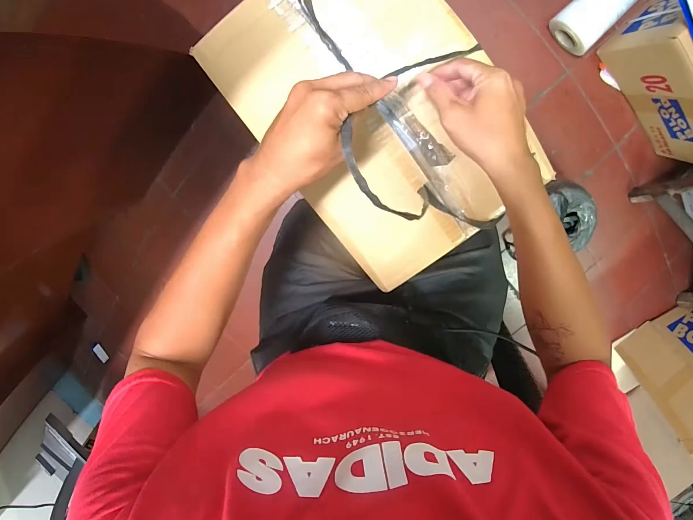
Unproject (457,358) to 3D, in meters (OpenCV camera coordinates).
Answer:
(0.156, 0.141, 0.473)

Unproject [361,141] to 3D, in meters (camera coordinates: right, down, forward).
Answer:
(0.017, -0.145, 0.416)

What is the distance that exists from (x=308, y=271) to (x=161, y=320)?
27.6 cm

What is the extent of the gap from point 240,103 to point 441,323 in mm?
406

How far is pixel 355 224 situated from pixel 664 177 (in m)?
0.72

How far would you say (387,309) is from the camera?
0.46m

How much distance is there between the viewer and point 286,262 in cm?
55.5

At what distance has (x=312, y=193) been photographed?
462 mm

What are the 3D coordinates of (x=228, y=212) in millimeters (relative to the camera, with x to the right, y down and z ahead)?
(-102, -41, 292)

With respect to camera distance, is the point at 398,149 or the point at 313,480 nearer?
the point at 313,480

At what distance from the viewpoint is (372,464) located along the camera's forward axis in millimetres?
214

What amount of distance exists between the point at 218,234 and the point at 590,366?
359 mm

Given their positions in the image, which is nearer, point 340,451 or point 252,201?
point 340,451

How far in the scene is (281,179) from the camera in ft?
0.94

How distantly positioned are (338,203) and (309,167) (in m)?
0.17

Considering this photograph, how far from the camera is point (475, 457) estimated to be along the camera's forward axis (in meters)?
0.22

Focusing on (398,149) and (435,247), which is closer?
(398,149)

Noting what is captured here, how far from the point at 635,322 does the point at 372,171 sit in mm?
914

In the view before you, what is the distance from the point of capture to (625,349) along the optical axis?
0.74m

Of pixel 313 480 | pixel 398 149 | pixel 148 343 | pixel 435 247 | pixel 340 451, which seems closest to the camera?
pixel 313 480

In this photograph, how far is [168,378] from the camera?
270 mm

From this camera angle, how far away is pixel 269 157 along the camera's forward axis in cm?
28.1

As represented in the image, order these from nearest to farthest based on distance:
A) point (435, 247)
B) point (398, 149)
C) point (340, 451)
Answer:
point (340, 451) → point (398, 149) → point (435, 247)
